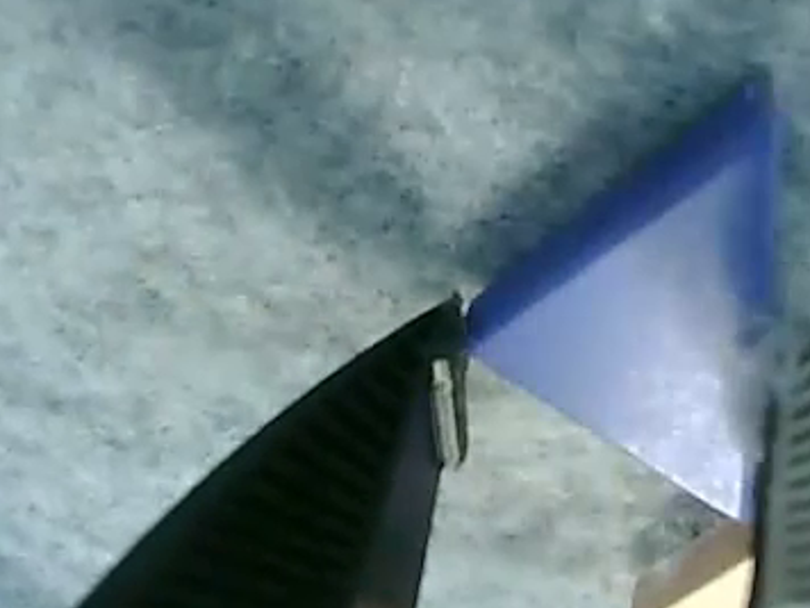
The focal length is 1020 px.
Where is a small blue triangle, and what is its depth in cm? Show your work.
Position in the image: (633, 313)
Edges: (513, 264), (779, 302)
Size in pixels = sqrt((779 - 513)^2 + (302 - 264)^2) = 269 px
True size ≈ 2.9 cm
Distance from the camera = focal length * true size / size in pixels = 1020 * 2.9 / 269 = 11.0 cm
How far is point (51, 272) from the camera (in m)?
0.13
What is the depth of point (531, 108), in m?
0.10
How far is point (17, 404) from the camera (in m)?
0.16
